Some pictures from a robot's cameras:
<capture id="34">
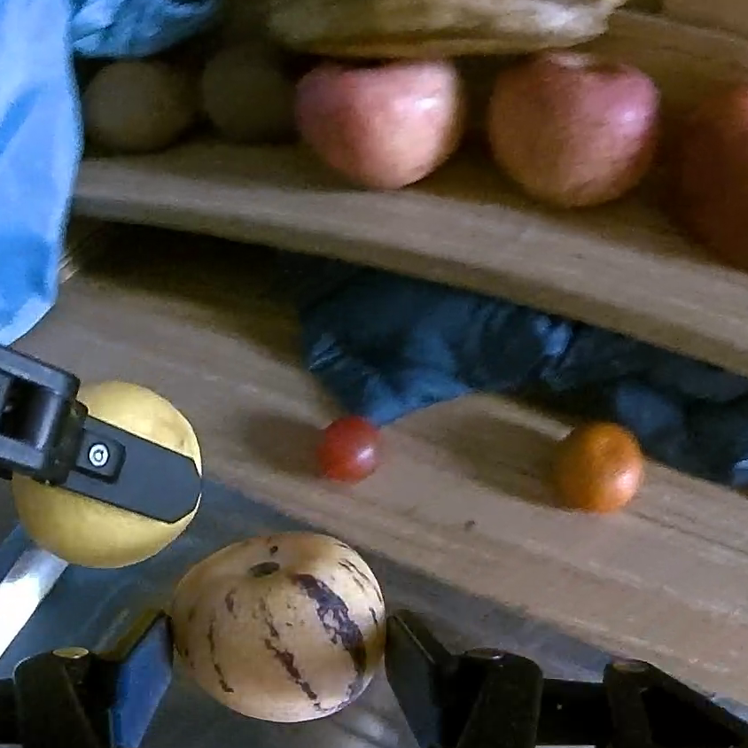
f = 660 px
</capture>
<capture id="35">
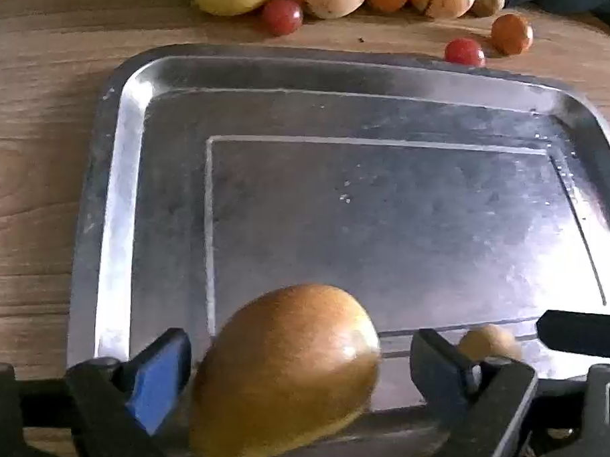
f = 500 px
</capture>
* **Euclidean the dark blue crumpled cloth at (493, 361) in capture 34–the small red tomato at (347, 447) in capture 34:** 2.5 in.
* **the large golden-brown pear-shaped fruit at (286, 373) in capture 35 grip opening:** 2.4 in.
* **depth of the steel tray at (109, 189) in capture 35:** 7.7 in.
